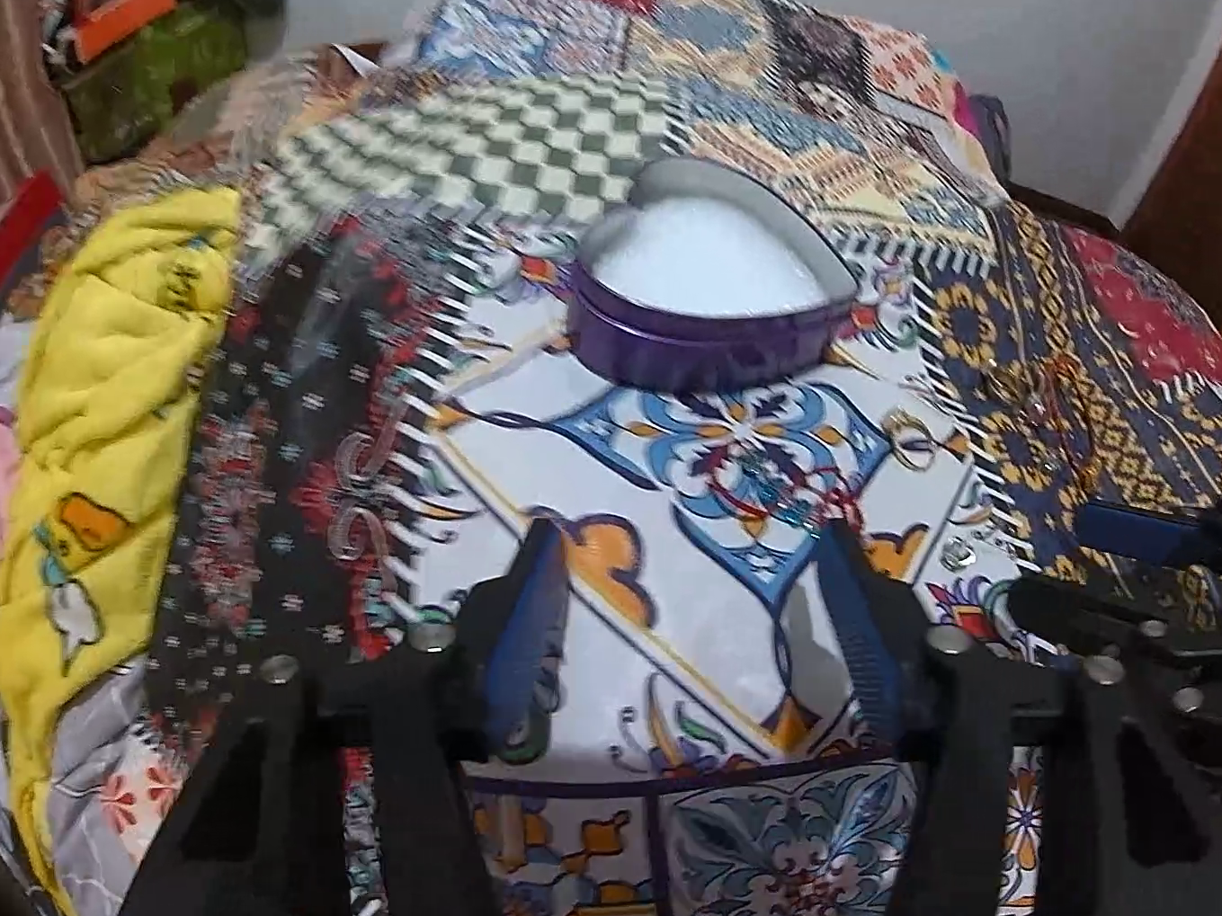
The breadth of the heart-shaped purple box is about 3.7 inches.
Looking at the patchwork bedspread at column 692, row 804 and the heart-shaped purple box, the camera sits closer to the patchwork bedspread.
